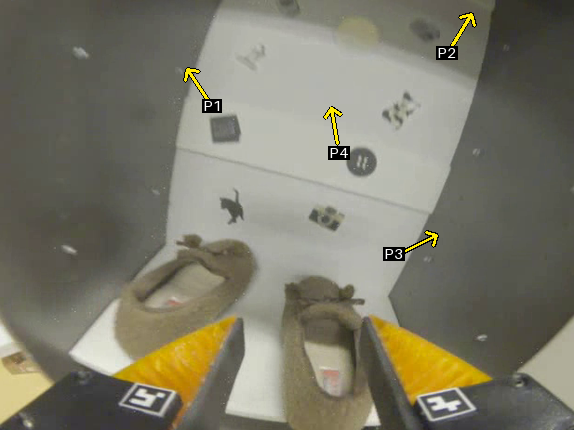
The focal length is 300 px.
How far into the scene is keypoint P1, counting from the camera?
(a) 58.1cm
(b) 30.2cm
b
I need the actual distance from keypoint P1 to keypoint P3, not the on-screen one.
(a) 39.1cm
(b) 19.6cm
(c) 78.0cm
a
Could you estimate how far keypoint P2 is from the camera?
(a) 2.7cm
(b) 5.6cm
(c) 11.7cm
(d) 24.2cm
d
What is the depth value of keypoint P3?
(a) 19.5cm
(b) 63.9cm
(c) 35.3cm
c
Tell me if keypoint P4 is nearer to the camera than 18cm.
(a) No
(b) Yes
a
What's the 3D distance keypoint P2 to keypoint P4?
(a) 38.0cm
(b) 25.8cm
b
